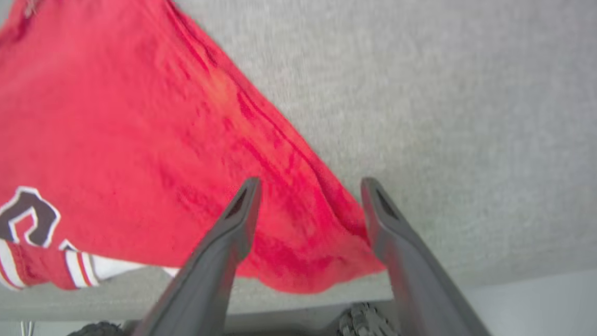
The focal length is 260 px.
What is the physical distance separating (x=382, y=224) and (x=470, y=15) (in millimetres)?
111

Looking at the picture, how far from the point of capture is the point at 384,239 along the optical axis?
8.0 centimetres

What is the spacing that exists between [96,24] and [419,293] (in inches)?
8.53

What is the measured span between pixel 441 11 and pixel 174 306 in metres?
0.157

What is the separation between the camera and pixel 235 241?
3.14 inches

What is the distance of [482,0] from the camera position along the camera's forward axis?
0.370 feet

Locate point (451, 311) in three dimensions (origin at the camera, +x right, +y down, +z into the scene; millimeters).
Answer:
(35, 33, 55)

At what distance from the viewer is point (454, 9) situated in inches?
4.58

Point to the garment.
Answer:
(105, 142)

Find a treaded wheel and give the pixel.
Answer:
(370, 334)

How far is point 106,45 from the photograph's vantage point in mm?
154

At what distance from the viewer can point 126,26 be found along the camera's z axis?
15.2cm

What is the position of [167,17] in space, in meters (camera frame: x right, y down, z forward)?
(-0.075, -0.086, 0.144)

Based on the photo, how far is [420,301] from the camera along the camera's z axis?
0.060m

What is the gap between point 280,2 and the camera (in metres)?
0.131
